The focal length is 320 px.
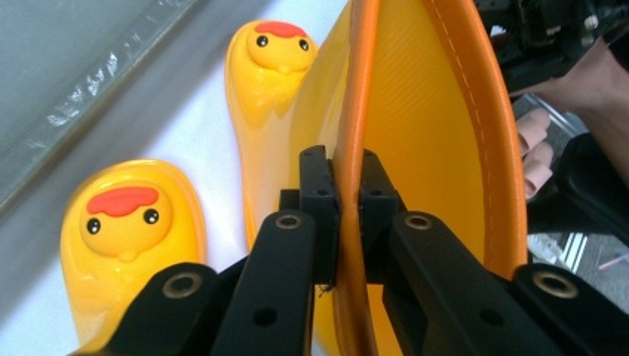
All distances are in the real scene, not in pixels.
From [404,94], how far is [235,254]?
0.558ft

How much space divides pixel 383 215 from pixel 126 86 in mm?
232

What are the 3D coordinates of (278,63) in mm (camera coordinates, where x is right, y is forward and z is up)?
(-25, 218, 78)

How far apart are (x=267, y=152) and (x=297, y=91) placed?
0.150 feet

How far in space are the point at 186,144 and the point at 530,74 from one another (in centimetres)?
25.7

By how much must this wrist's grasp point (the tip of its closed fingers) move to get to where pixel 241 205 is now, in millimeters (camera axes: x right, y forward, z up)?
(-61, 141, -26)

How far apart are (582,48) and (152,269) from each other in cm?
30.9

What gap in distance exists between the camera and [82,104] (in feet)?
0.741

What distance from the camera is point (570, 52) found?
0.215 m

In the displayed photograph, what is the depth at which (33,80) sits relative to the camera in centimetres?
22.0

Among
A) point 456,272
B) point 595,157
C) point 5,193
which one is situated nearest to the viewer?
point 456,272

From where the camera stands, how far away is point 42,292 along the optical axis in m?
0.206

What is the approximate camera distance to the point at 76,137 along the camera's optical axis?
22.3cm

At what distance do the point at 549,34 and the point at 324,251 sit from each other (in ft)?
0.781

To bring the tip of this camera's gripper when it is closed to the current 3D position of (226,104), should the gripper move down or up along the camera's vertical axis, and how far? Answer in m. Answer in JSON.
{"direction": "up", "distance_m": 0.054}

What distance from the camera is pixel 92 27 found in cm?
23.5

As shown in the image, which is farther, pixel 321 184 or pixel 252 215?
pixel 252 215

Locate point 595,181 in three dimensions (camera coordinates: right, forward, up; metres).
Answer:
(0.323, 0.367, -0.004)

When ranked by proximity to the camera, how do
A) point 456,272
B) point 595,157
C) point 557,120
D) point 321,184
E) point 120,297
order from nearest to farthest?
point 456,272
point 321,184
point 120,297
point 595,157
point 557,120

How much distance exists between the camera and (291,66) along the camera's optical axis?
0.720 feet

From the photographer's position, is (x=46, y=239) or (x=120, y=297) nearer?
(x=120, y=297)

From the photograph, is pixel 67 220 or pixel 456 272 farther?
pixel 67 220

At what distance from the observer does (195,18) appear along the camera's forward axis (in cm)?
25.8

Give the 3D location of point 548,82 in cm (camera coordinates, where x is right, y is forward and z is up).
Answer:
(18.7, 25.5, 7.7)

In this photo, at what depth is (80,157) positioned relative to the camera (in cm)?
22.2

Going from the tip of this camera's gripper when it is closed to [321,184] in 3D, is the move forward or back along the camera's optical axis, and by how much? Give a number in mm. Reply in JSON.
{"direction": "back", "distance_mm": 19}

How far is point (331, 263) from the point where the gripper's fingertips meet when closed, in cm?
3.5
